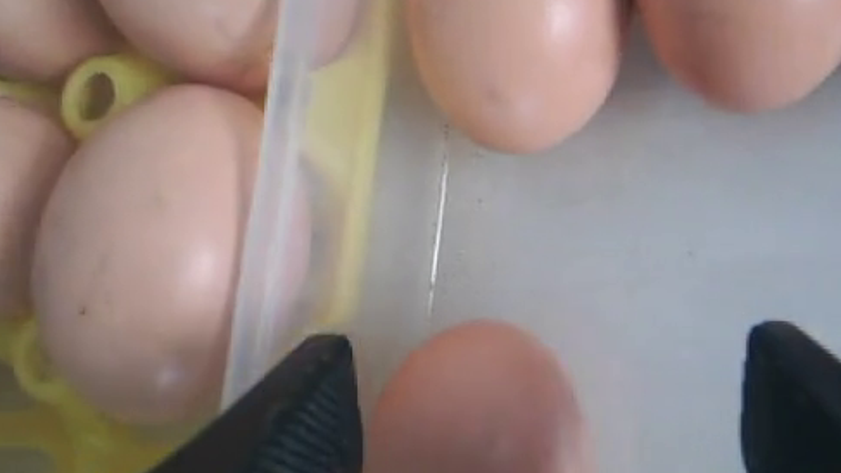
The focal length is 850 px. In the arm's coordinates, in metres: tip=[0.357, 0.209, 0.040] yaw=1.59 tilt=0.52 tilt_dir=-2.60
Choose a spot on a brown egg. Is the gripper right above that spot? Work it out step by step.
Brown egg: at (28, 144)
Going straight down, the gripper lands at: (617, 343)
Offset right in the picture ≈ -0.098 m
Offset up in the picture ≈ 0.038 m
Picture right, in the arm's axes = (cos(yaw), sin(yaw)) = (cos(1.59), sin(1.59)) = (-0.019, 1.000)
Picture up, in the arm's axes = (-sin(yaw), cos(yaw)) = (-1.000, -0.019)
Move = offset right × picture right + offset up × picture up = -0.098 × (-0.019, 1.000) + 0.038 × (-1.000, -0.019) = (-0.036, -0.099) m
New position = tip + move = (0.357, 0.209) + (-0.036, -0.099) = (0.321, 0.110) m
Distance to move = √((-0.036)² + (-0.099)²) = 0.105 m
Lined up (within 0.02 m)? 0.105 ≥ 0.02, so no
